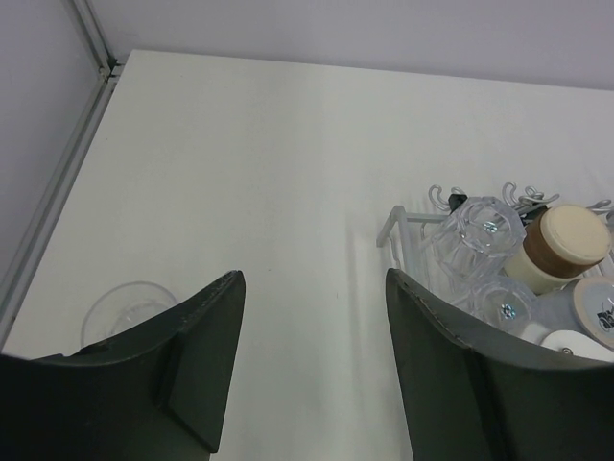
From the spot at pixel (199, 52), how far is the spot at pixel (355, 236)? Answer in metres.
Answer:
0.441 m
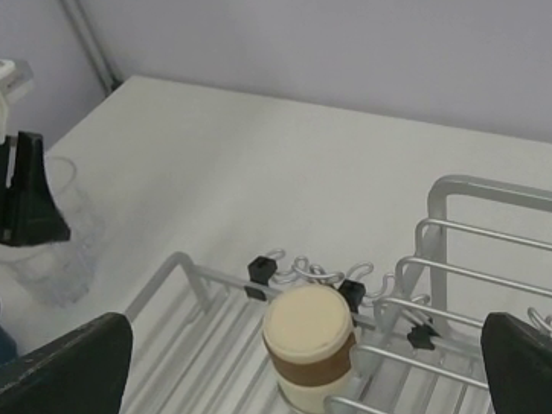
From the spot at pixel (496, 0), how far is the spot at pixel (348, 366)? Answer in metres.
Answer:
0.423 m
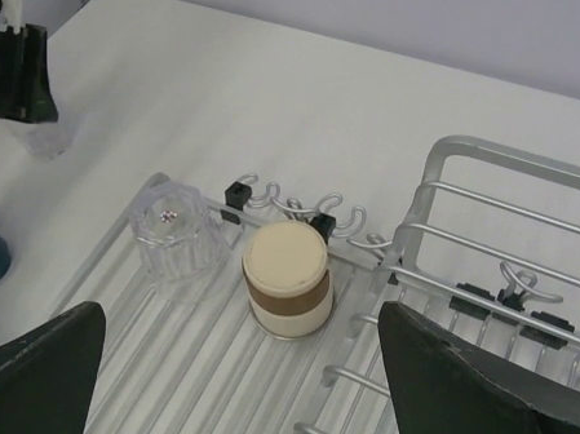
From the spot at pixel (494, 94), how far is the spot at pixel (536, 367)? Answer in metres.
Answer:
0.356 m
